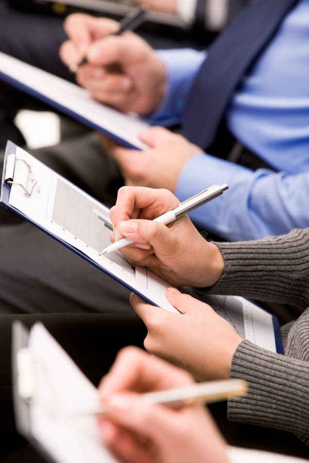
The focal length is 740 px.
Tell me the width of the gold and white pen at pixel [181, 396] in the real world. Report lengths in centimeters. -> 1.2
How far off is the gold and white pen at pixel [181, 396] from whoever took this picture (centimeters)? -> 46.5
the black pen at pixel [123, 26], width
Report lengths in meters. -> 0.013
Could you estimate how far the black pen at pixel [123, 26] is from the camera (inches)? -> 38.4
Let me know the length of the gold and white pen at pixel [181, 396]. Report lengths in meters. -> 0.112
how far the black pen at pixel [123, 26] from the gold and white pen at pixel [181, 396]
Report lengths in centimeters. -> 63.4
